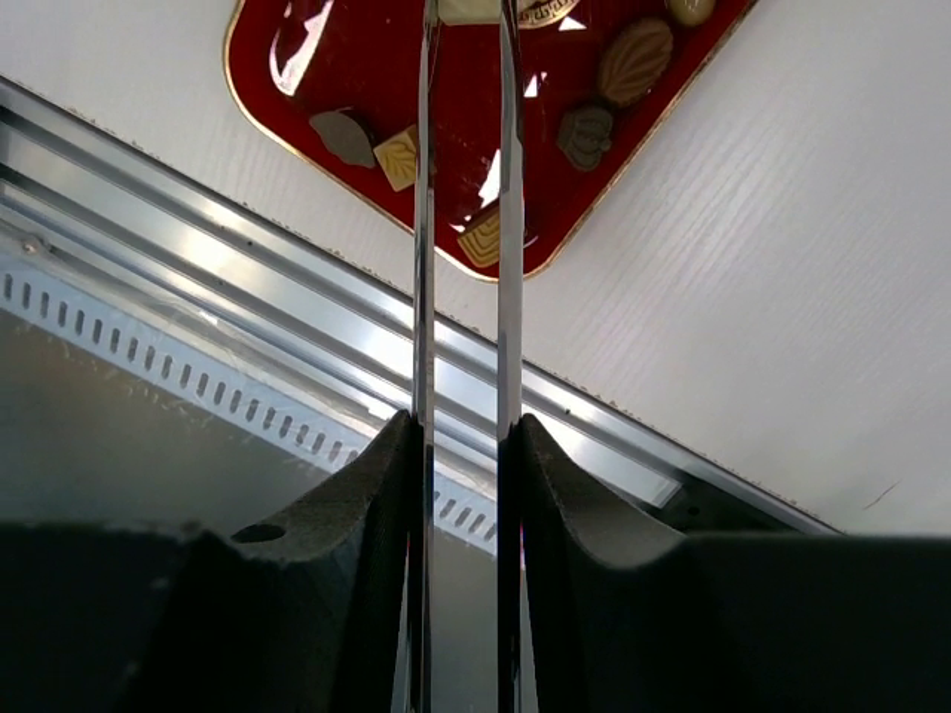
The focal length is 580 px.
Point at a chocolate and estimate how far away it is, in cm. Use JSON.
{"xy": [635, 60], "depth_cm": 22.5}
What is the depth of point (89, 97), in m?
0.277
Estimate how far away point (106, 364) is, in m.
0.347
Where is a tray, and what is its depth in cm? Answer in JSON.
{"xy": [302, 58], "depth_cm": 25.4}
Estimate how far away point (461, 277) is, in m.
0.293
